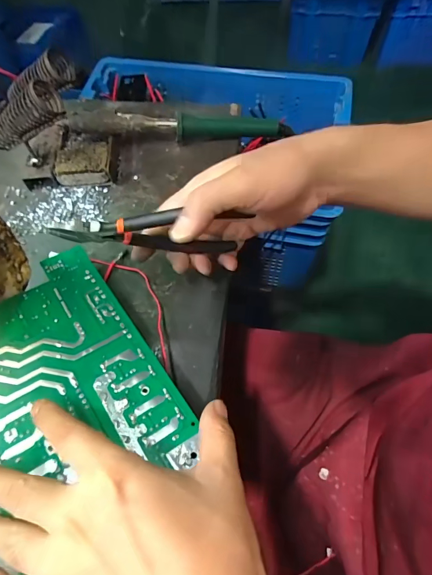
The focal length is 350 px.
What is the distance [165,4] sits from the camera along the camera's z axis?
2.339 m

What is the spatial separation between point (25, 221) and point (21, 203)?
30 mm

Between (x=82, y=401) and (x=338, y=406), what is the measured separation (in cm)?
31.8

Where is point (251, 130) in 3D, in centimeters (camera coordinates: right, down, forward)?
(4.4, -19.2, 45.5)

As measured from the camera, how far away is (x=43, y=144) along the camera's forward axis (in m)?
0.441

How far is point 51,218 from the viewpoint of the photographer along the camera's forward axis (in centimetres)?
40.4

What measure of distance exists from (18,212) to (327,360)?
422mm

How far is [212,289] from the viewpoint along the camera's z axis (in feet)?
1.141

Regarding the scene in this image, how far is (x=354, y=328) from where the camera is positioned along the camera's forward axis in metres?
1.210

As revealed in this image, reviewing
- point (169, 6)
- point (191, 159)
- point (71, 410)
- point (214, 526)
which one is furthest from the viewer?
point (169, 6)

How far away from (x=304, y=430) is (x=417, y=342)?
19.0 centimetres

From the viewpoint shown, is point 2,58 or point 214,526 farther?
point 2,58

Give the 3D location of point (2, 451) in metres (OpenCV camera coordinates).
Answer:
(-0.142, 0.110, 0.222)

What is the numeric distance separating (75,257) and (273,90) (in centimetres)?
74.9

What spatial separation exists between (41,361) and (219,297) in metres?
0.166

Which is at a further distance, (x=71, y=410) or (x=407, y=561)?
(x=407, y=561)

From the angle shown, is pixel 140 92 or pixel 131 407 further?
pixel 140 92

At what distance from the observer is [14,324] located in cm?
29.0

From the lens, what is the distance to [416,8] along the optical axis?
1760mm

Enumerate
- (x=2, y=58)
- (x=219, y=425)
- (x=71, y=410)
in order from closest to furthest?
(x=219, y=425) → (x=71, y=410) → (x=2, y=58)

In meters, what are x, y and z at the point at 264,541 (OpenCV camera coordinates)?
(0.061, 0.321, 0.415)

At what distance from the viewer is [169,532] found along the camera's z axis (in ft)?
0.479

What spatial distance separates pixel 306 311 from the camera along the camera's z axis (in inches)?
47.00
